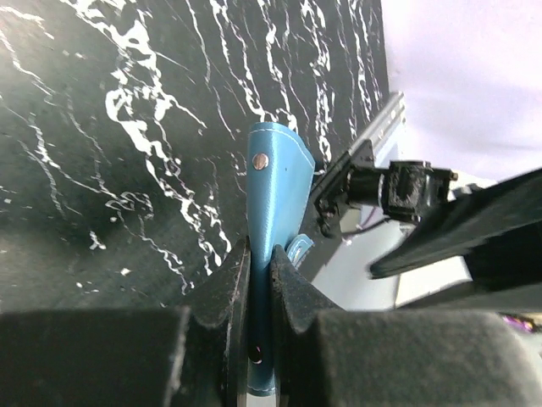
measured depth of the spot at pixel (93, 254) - 23.5 cm.
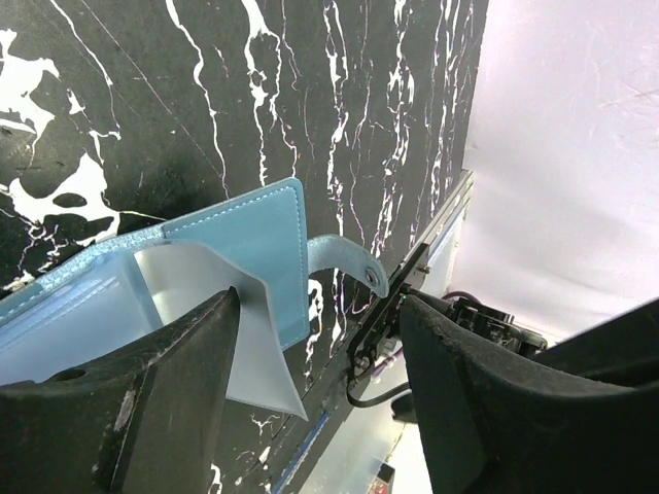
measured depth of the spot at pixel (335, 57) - 22.4 cm.
